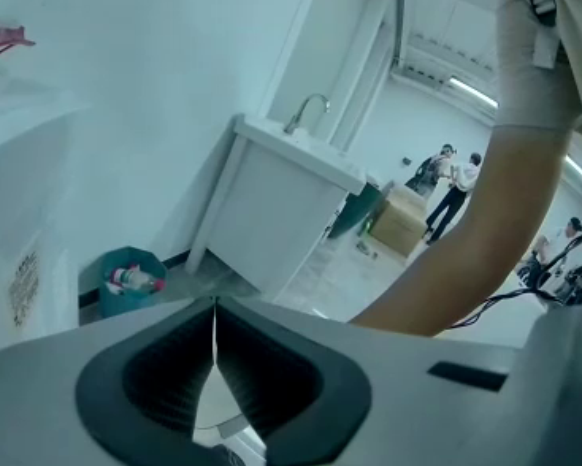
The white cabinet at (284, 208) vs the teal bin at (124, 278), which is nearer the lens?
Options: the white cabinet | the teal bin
the teal bin
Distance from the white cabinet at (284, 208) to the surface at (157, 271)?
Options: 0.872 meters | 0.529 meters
0.529 meters
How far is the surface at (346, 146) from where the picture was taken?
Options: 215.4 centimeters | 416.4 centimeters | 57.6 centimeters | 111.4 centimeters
416.4 centimeters
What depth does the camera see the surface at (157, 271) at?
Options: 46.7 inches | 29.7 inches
29.7 inches
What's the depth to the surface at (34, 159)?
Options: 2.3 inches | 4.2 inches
4.2 inches
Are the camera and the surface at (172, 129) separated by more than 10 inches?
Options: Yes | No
Yes
